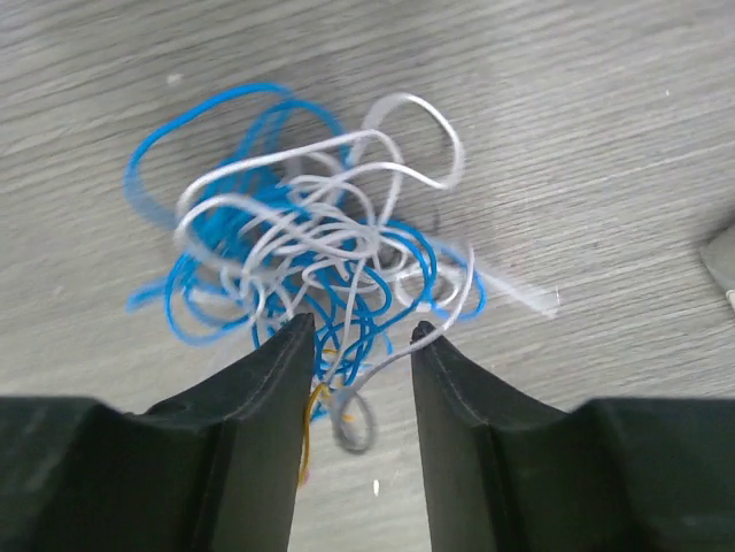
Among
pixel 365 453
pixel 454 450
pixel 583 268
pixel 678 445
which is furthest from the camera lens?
pixel 365 453

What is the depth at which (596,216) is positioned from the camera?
0.171 meters

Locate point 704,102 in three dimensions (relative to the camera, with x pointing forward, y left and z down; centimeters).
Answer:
(15.7, -11.9, -6.1)

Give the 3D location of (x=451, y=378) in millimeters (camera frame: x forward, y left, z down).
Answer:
(94, -17, 22)

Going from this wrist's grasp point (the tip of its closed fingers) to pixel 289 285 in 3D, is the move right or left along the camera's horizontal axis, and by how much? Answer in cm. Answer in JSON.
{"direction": "left", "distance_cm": 2.7}

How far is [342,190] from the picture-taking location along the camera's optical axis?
0.158 meters

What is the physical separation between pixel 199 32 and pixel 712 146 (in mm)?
183

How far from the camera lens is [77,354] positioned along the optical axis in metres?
0.180

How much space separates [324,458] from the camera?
210 mm

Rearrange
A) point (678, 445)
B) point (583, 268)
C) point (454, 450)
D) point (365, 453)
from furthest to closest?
1. point (365, 453)
2. point (583, 268)
3. point (454, 450)
4. point (678, 445)

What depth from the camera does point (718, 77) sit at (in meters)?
0.154

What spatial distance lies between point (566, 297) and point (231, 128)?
0.473 ft

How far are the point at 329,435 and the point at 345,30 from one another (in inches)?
6.43

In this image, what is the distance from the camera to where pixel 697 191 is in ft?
0.558

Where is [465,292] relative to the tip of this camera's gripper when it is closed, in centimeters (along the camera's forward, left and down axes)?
(3.1, -4.1, -1.1)

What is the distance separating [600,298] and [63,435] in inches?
7.60

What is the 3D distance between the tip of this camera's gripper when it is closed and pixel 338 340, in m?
0.033

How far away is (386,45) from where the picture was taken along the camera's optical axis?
144 mm

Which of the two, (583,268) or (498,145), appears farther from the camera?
(583,268)

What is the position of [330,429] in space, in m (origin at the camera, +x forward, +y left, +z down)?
(0.203, 0.018, 0.070)

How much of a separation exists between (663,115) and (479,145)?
0.066m

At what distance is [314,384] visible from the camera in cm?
18.6

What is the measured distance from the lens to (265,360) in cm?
10.5

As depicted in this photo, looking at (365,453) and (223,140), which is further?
(365,453)

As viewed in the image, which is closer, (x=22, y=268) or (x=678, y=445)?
(x=678, y=445)

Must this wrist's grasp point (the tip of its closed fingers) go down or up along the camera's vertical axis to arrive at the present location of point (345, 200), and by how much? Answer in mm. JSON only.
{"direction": "up", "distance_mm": 45}

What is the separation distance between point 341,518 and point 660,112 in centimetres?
22.6
